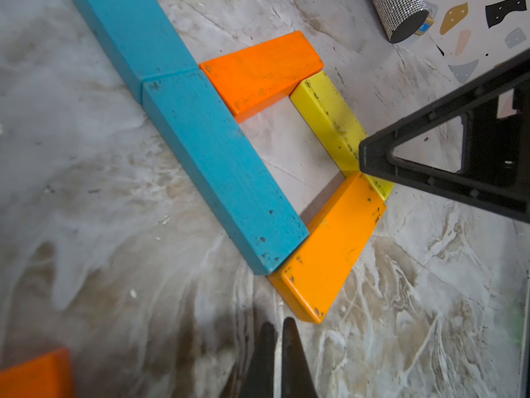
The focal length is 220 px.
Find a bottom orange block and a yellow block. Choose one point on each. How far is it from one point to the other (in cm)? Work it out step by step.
Bottom orange block: at (40, 377), depth ~ 5.8 cm
Yellow block: at (317, 98), depth ~ 13.8 cm
Difference in the image plane ~ 13.6 cm
Depth difference = 13.8 - 5.8 = 8.0 cm
Straight-line distance = sqrt(difference in the image plane**2 + depth difference**2) = sqrt(13.6**2 + 8.0**2) = 15.8 cm
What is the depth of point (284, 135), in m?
0.14
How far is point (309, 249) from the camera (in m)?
0.10
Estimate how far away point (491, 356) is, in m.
0.18
